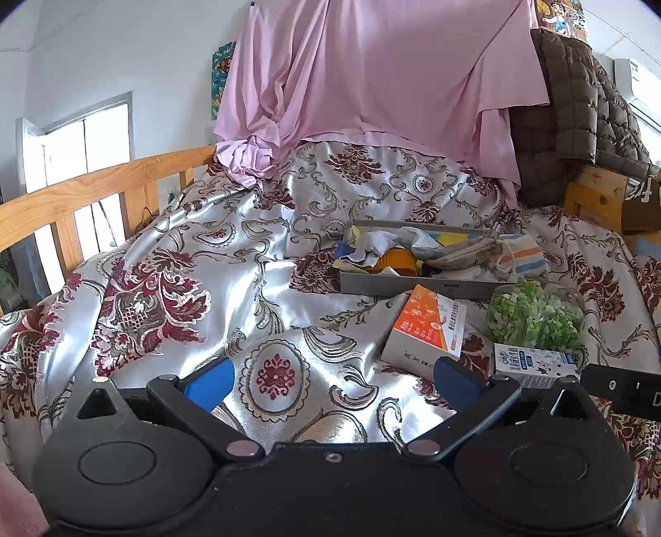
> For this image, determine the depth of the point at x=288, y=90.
995 mm
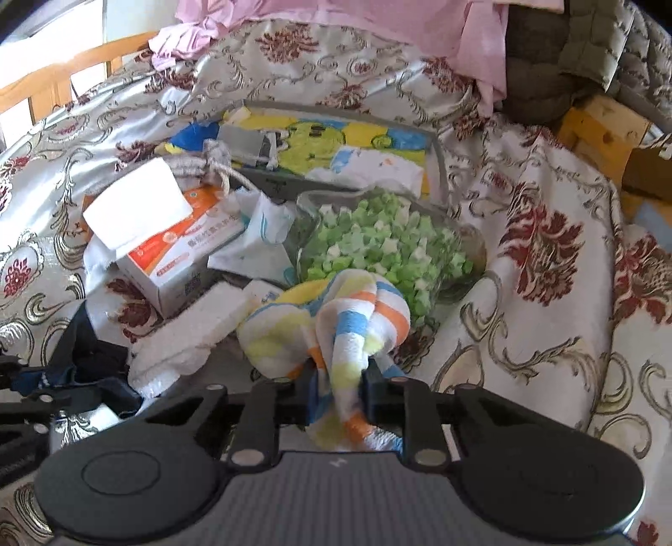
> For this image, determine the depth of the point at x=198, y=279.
232 mm
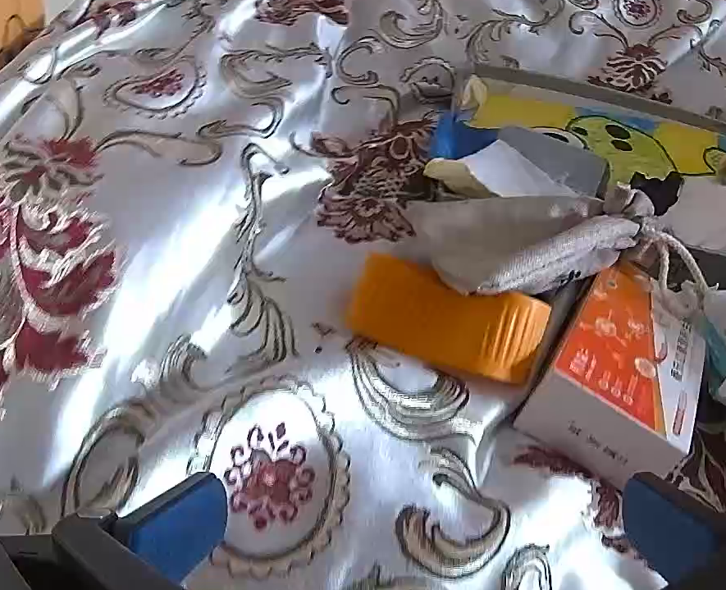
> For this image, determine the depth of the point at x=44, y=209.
262 mm
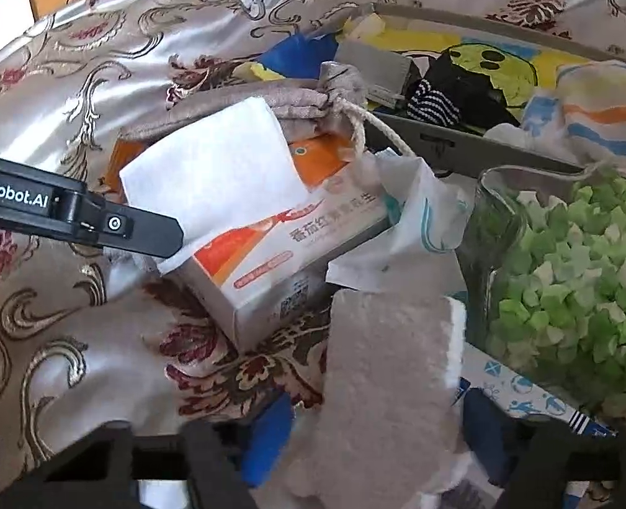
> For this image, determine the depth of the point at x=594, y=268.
175 mm
